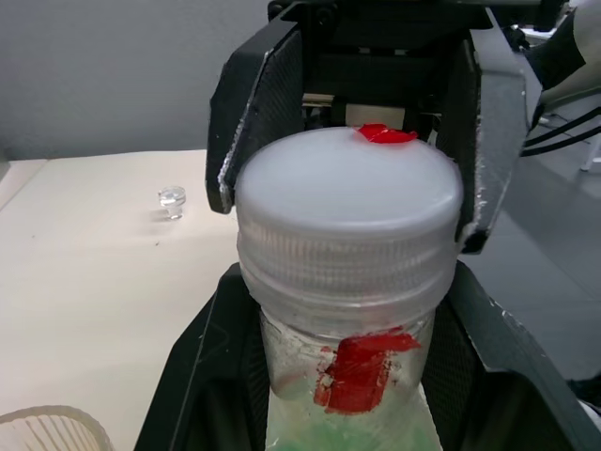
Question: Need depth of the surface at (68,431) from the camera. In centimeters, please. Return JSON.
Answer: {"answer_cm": 13.4}

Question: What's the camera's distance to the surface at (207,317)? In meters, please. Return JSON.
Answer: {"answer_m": 0.066}

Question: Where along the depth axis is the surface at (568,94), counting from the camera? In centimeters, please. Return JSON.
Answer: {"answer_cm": 24.0}

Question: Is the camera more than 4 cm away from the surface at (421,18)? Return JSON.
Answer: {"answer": true}

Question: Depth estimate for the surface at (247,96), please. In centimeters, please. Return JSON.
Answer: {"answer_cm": 6.8}

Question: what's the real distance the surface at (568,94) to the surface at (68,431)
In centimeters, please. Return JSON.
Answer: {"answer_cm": 32.6}

